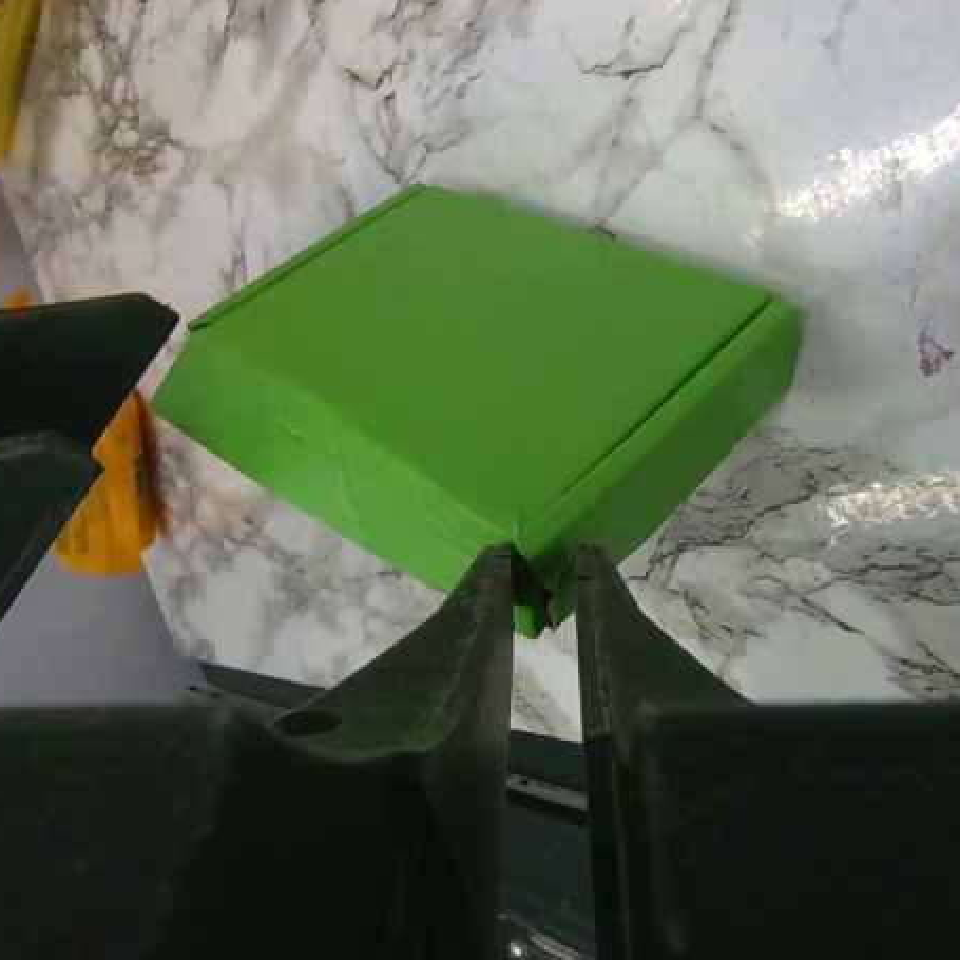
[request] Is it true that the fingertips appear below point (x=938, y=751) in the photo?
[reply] no
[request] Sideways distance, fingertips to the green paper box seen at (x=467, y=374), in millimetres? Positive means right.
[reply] -18
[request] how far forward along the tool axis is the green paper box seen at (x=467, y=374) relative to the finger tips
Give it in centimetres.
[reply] 4.6
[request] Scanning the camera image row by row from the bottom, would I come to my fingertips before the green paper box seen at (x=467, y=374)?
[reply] yes
